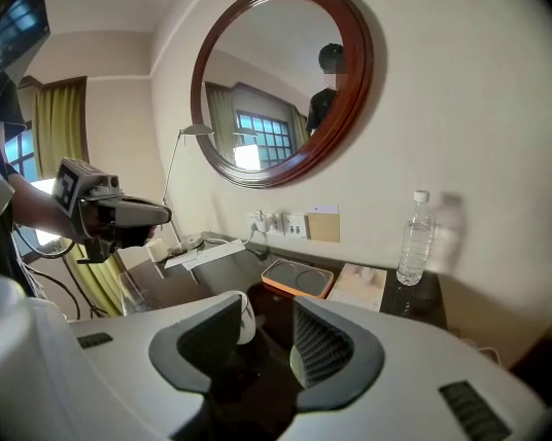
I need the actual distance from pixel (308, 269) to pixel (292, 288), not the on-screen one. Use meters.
0.08 m
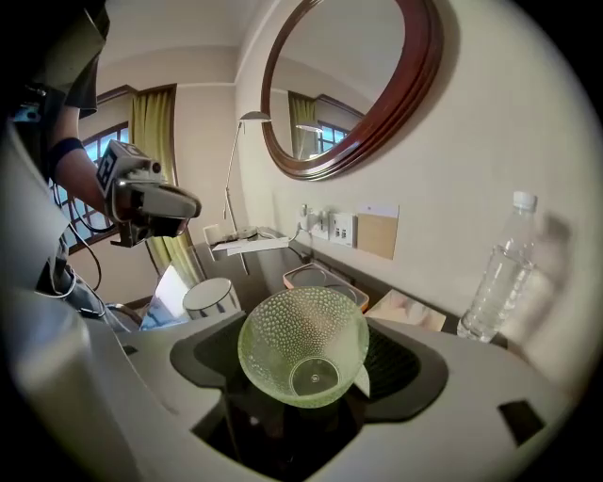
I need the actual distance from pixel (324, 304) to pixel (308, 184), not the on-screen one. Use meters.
0.44 m
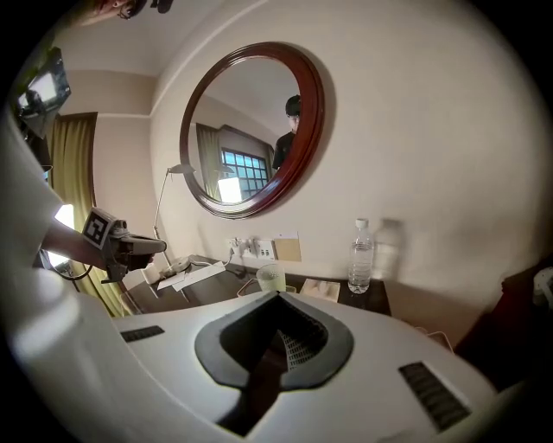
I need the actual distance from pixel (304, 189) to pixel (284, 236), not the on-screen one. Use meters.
0.18 m
